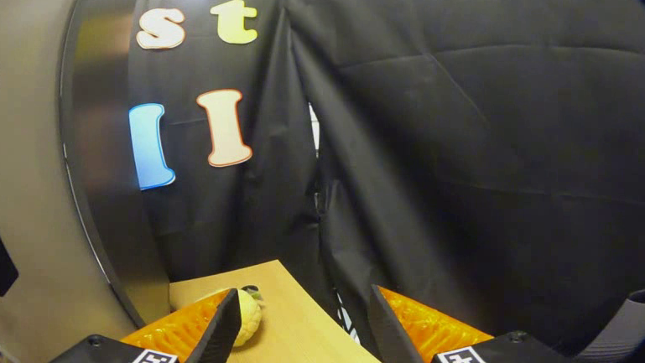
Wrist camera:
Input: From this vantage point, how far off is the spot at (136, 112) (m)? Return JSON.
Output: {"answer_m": 0.653}
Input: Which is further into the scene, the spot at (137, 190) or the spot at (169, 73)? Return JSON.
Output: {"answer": "spot at (169, 73)"}
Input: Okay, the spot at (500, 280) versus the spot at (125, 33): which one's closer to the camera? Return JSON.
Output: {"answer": "spot at (125, 33)"}
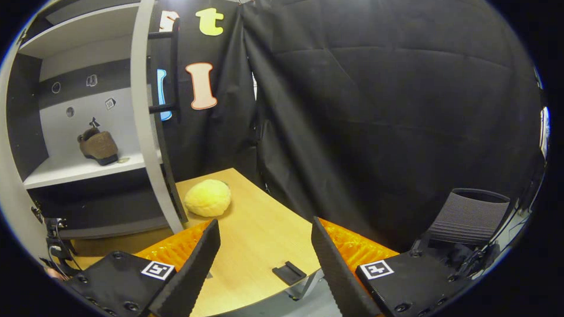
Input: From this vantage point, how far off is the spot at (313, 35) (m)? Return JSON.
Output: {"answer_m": 0.702}
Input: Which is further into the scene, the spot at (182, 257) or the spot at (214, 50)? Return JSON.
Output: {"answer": "spot at (214, 50)"}
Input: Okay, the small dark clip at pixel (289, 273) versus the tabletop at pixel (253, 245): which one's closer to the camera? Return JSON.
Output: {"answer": "small dark clip"}
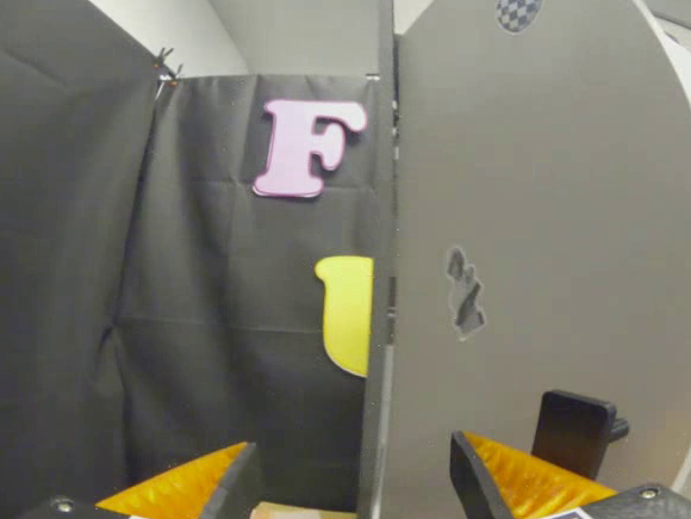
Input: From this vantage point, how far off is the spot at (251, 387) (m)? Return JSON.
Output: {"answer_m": 0.837}
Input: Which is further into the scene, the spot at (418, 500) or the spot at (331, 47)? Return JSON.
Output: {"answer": "spot at (331, 47)"}
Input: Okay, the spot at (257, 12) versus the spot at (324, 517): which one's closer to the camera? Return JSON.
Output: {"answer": "spot at (324, 517)"}
